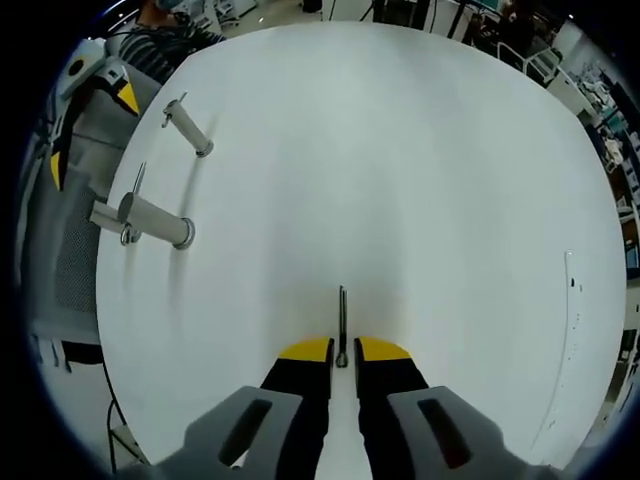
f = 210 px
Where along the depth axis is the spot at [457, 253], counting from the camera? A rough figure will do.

Estimated at 13 cm.

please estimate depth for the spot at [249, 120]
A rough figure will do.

It's about 16 cm away.

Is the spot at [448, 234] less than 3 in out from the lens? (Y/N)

N

